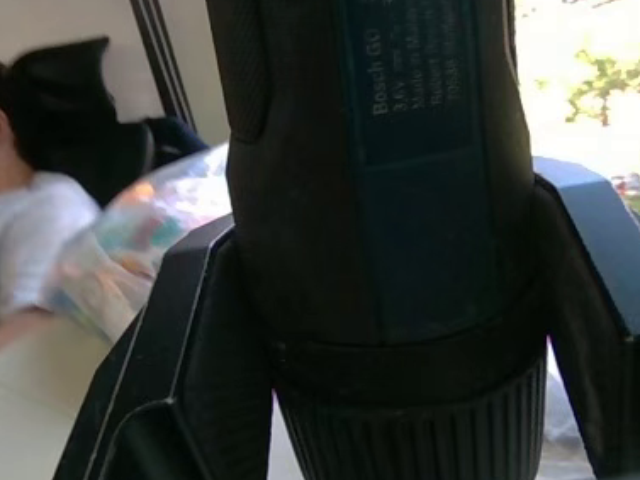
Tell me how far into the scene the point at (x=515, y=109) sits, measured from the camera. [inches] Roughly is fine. 3
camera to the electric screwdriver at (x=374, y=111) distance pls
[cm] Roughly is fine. 6
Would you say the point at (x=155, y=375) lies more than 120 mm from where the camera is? no
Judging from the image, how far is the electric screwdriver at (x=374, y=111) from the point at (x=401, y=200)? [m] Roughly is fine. 0.01
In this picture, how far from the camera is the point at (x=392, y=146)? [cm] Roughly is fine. 7
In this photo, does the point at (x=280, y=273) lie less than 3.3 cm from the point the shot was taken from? no
